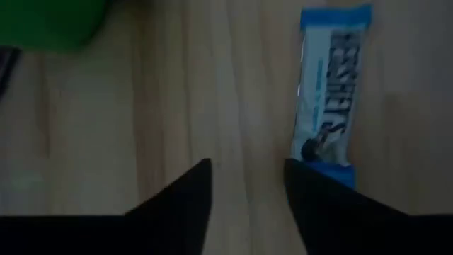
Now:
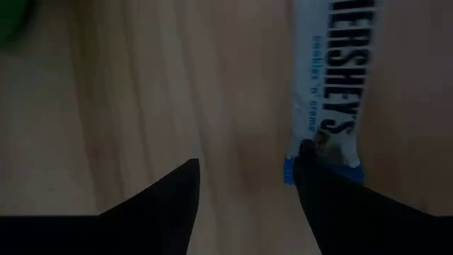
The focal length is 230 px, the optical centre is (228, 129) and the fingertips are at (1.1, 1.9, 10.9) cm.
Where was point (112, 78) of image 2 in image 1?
[167, 81]
